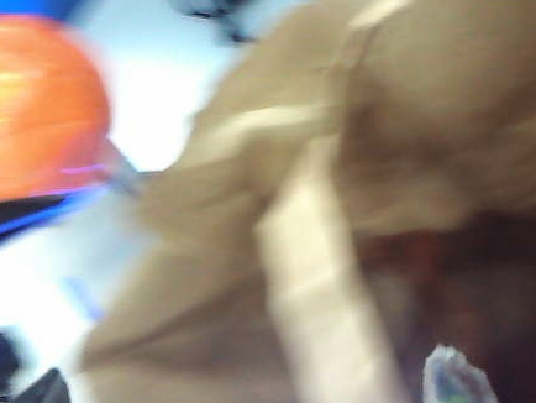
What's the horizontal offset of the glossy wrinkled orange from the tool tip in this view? 8.8 centimeters to the left.
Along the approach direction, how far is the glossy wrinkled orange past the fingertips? Approx. 9.9 centimeters.
